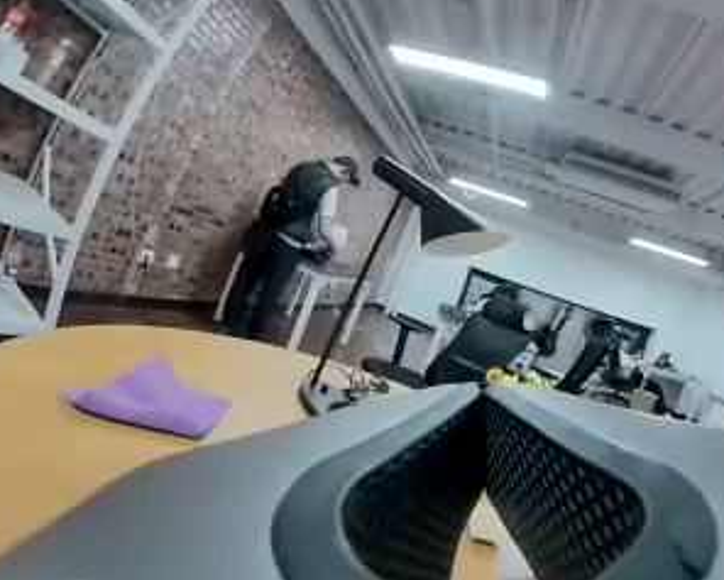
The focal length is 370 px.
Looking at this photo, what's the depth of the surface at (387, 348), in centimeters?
I'd estimate 430.6 centimeters.
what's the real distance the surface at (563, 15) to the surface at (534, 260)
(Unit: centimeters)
Estimated: 363.0 centimeters.
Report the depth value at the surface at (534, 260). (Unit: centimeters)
About 486.1 centimeters from the camera.
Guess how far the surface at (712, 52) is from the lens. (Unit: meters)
1.275 meters from the camera.
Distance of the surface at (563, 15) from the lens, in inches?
Estimated at 68.6 inches.
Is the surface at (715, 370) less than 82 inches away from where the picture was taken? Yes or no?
no
